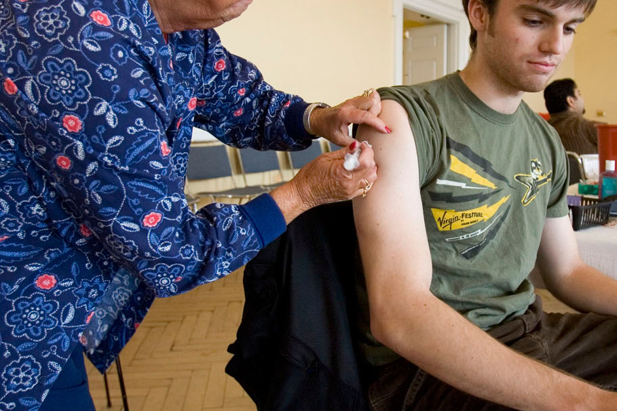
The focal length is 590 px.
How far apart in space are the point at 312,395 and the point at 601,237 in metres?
0.91

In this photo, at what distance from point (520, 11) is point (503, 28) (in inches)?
1.8

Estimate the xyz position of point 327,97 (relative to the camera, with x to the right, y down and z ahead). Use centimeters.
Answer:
(18, -102, 552)

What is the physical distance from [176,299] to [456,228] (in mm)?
2973

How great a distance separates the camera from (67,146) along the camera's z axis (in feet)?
2.60

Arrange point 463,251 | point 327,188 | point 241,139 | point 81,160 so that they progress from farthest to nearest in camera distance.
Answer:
point 241,139
point 463,251
point 327,188
point 81,160

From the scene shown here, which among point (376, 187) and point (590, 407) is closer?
point (590, 407)

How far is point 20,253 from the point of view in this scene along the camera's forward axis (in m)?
0.88

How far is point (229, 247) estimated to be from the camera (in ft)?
2.88

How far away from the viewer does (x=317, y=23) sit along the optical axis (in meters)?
5.28

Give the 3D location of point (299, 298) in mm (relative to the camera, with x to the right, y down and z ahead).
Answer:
(-12, 155, 1026)

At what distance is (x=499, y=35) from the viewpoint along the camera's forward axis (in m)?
1.16

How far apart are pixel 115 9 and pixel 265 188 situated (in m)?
3.54

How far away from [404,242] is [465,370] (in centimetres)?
22

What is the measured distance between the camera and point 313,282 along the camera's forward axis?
104cm

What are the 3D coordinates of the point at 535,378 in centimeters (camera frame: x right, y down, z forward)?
(35, 26, 89)

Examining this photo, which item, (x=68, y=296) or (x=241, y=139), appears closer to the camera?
(x=68, y=296)

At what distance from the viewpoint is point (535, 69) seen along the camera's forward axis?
1137 mm

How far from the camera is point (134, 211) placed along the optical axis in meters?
0.81

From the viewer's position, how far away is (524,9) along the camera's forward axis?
1127 millimetres

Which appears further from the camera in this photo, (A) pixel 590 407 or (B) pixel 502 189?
(B) pixel 502 189

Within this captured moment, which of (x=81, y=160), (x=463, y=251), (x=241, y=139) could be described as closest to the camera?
(x=81, y=160)

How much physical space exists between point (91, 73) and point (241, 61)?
56 cm
